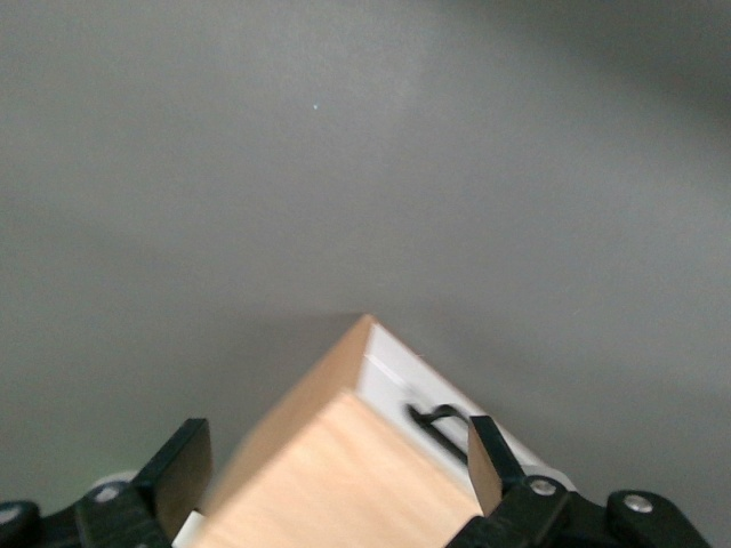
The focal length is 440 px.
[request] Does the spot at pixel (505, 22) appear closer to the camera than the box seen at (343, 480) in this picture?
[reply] no
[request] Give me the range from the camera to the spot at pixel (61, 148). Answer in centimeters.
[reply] 54.5 cm
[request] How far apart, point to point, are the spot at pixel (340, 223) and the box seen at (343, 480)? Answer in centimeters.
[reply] 29.0 cm
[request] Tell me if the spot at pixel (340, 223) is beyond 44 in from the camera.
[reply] no
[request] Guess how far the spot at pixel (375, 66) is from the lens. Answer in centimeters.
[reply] 49.4 cm
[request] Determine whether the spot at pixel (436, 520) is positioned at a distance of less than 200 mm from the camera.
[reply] no
